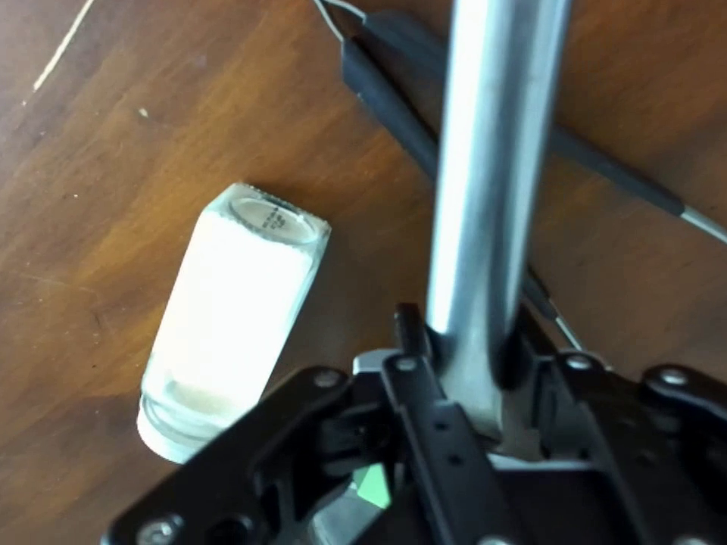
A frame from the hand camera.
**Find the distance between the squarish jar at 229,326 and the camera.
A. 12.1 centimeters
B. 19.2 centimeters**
B

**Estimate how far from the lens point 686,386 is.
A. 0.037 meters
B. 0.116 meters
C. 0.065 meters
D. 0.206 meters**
B

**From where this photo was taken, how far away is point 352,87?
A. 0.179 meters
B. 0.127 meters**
A

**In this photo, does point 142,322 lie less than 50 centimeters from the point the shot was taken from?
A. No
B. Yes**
B

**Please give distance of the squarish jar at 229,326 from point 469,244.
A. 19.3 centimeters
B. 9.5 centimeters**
B

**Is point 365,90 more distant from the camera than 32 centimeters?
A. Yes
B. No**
B

